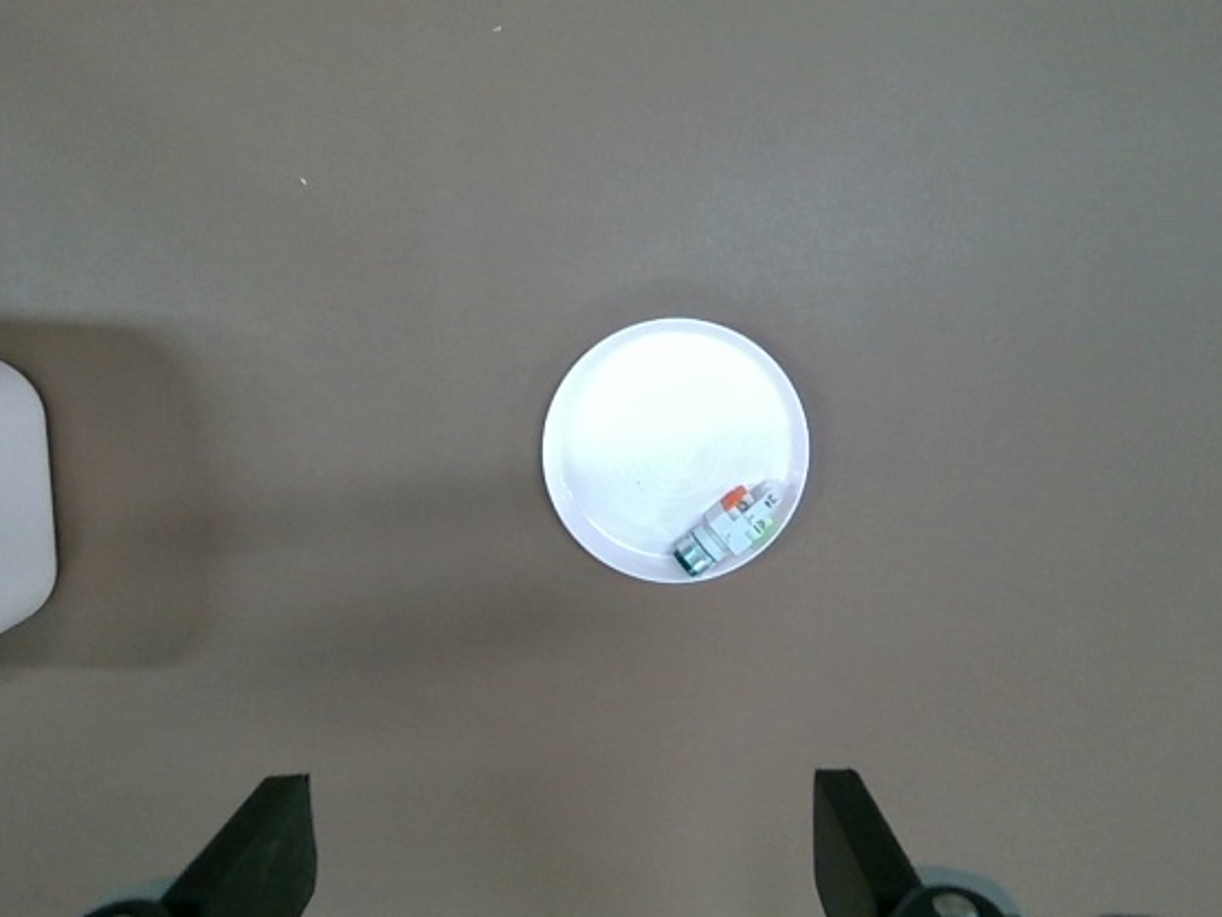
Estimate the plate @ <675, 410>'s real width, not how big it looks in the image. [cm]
about 18.4 cm

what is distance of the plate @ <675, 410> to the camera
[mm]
about 598 mm

